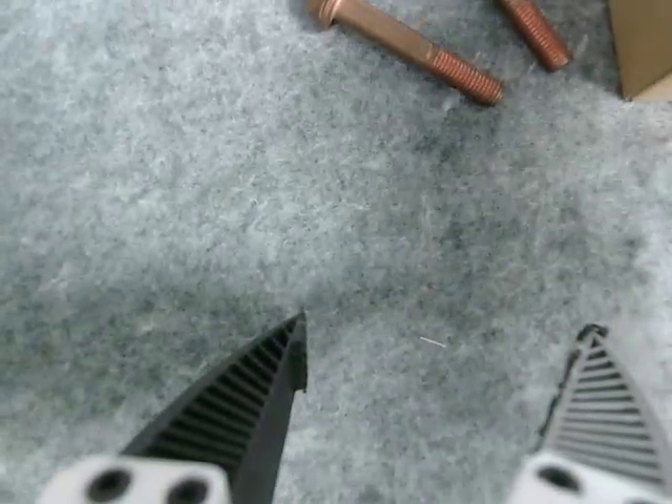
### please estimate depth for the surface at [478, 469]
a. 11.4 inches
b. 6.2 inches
b

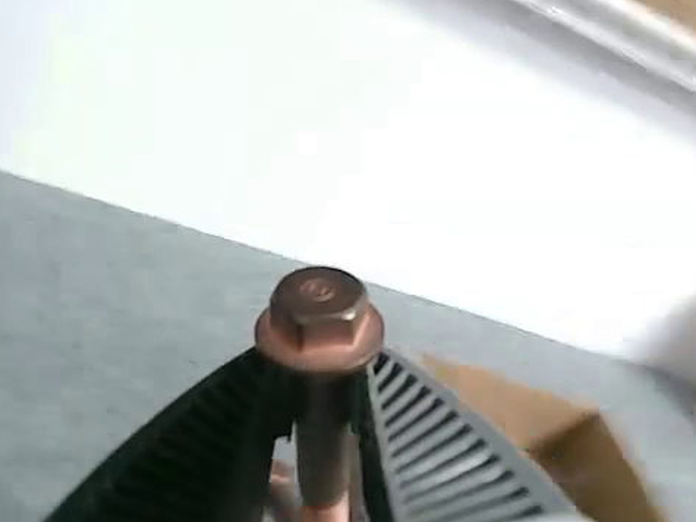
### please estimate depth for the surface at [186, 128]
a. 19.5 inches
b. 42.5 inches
a

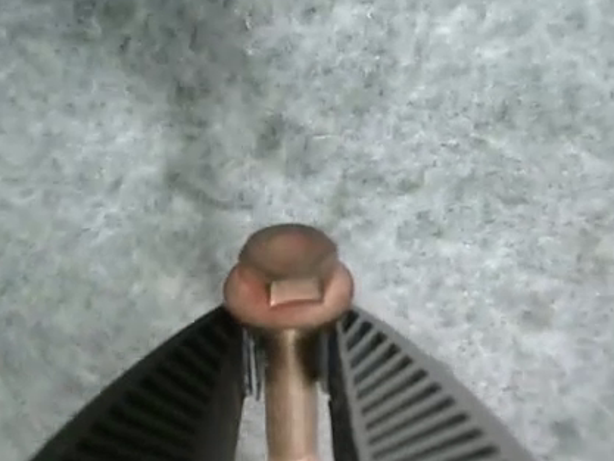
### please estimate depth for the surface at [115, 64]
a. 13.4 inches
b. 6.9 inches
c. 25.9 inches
b

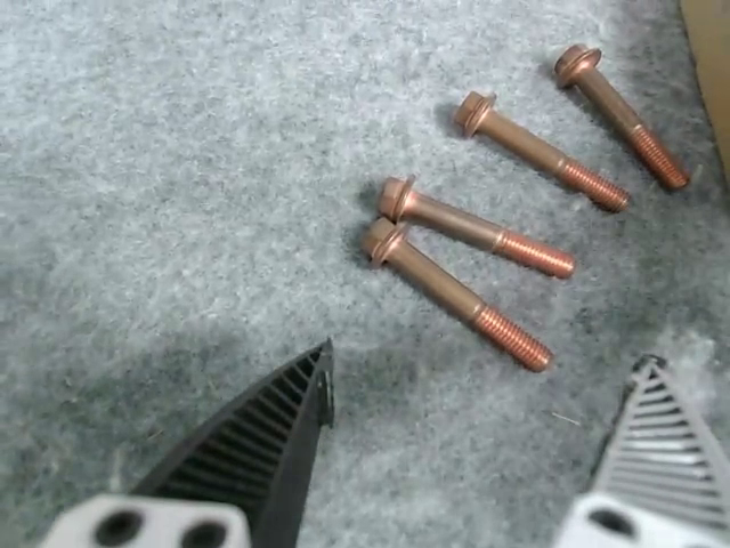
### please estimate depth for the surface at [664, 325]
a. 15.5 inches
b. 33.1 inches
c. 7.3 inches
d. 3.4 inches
c

